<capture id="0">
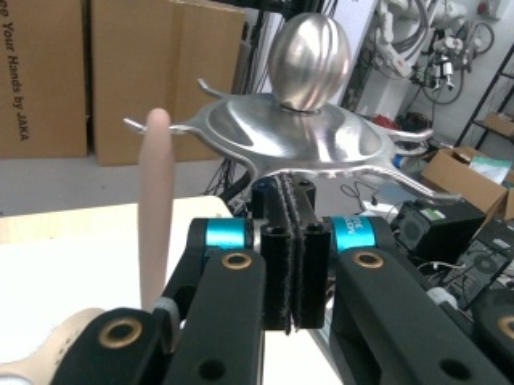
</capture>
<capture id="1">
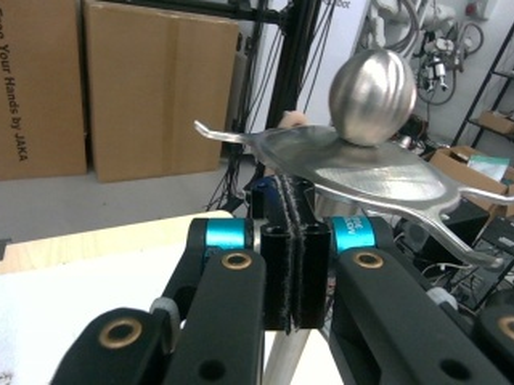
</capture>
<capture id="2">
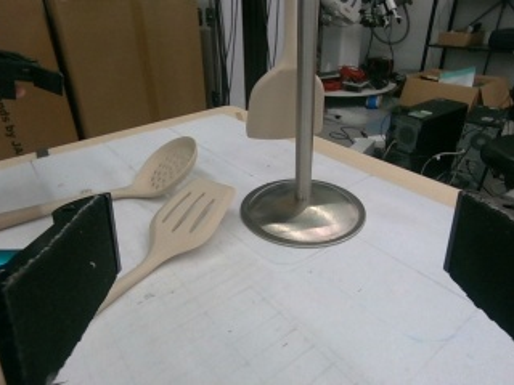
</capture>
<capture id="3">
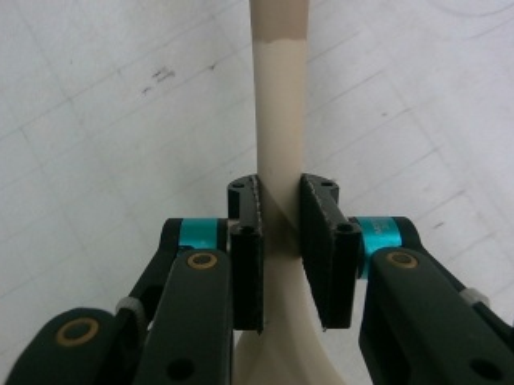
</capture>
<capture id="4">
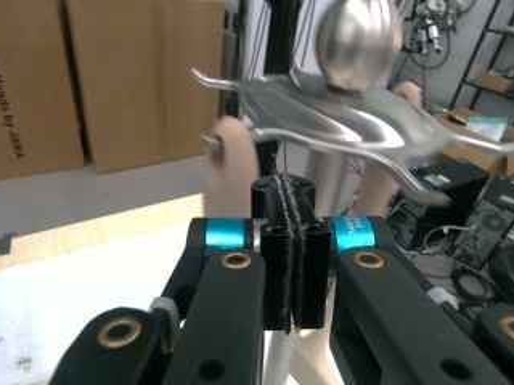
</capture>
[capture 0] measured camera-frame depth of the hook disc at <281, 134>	0.12 meters.
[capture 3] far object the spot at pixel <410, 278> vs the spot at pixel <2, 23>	The spot at pixel <2, 23>.
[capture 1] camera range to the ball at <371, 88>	0.13 meters.
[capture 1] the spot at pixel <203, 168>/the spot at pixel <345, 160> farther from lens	The spot at pixel <203, 168>.
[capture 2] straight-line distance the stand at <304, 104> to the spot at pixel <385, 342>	0.23 meters.
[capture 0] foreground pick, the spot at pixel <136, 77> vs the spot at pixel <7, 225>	The spot at pixel <7, 225>.
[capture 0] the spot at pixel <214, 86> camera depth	1.94 meters.
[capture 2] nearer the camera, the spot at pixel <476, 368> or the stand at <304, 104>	The spot at pixel <476, 368>.
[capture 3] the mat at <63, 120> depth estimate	0.14 meters.
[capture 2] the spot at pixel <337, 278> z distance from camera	0.32 meters.
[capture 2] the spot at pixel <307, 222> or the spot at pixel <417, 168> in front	The spot at pixel <307, 222>.
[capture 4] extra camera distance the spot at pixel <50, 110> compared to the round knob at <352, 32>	1.54 meters.
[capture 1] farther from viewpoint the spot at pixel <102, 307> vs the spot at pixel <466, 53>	The spot at pixel <466, 53>.
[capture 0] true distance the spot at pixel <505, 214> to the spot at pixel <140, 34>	2.27 meters.
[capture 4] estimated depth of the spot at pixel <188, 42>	1.77 meters.
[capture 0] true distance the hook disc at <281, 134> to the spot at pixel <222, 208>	0.66 meters.
